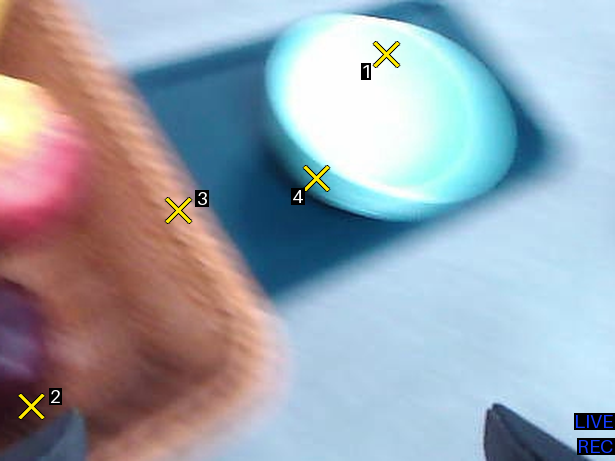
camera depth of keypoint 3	0.295 metres
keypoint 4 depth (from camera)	0.368 metres
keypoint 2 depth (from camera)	0.253 metres
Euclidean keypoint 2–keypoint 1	0.278 metres
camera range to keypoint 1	0.418 metres
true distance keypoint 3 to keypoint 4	0.096 metres
